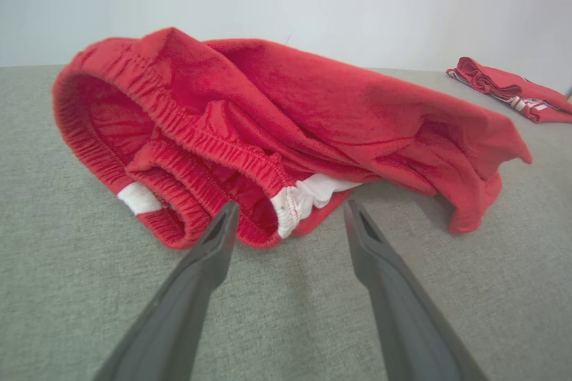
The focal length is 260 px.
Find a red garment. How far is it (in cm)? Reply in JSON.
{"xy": [213, 122], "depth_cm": 13.1}
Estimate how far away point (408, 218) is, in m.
0.18
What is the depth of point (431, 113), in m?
0.14
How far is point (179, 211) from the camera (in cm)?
12.4
